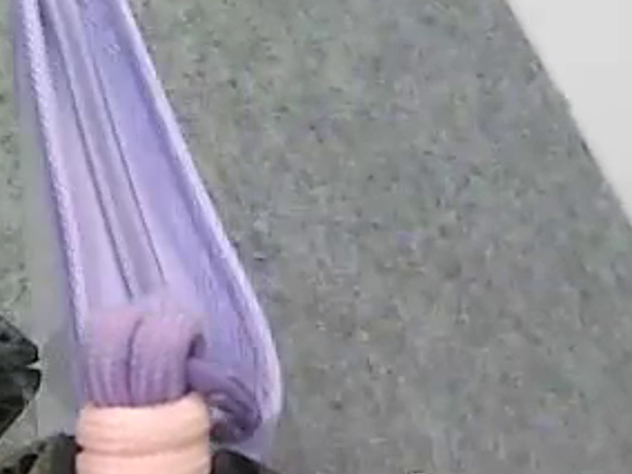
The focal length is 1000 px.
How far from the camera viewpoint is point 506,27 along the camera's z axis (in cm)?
51.3

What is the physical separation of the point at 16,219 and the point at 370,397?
0.514ft

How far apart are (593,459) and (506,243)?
10.2cm

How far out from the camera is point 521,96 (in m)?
0.50

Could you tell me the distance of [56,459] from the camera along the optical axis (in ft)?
0.43

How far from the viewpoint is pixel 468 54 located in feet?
1.62

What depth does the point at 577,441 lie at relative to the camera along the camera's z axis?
44.7 centimetres

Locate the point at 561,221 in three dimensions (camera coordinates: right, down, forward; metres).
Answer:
(0.114, -0.007, 0.486)

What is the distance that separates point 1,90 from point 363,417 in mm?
191

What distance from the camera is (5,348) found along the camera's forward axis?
0.746ft

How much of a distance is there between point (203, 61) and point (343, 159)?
0.07 m

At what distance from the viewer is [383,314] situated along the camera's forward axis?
42.3 centimetres

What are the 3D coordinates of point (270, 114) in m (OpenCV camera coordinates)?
(-0.020, -0.052, 0.431)

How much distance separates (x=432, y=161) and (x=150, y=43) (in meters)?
0.14

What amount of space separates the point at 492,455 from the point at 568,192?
0.14 m

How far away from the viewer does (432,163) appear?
46.3 centimetres

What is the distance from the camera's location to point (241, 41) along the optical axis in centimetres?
43.7

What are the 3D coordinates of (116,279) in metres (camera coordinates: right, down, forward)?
(-0.031, 0.006, 0.154)
